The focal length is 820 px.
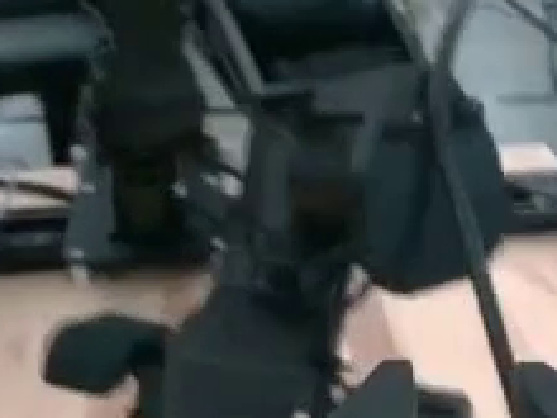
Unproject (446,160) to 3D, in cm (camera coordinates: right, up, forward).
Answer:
(5.8, 1.6, 27.6)

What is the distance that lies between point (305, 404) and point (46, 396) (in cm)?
28.9

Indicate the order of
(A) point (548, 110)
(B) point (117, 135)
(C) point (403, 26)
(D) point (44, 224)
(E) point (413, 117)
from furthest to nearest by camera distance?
(A) point (548, 110) → (D) point (44, 224) → (B) point (117, 135) → (C) point (403, 26) → (E) point (413, 117)

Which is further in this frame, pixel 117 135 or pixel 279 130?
pixel 117 135

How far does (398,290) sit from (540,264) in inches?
16.45

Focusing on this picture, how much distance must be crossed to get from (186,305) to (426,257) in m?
0.367

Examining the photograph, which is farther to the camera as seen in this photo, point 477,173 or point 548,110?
point 548,110

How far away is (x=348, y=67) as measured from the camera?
31.9 centimetres

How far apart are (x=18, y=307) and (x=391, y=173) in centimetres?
42.8

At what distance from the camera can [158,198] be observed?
66.2cm

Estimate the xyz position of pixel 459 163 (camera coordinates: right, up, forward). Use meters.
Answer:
(0.065, 0.016, 0.288)

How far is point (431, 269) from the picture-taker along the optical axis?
0.934 ft

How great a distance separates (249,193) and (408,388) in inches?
8.95

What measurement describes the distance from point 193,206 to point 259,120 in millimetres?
378

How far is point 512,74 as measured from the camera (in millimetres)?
3368

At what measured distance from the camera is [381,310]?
2.019ft

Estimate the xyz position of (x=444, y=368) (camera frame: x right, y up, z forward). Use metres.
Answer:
(0.115, -0.110, 0.555)

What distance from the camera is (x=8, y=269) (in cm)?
66.5

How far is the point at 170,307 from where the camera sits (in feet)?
2.047

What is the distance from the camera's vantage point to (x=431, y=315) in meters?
0.607

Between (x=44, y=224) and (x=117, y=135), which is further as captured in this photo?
(x=44, y=224)

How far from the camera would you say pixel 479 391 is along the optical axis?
21.00 inches

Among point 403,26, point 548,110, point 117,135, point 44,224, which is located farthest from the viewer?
point 548,110
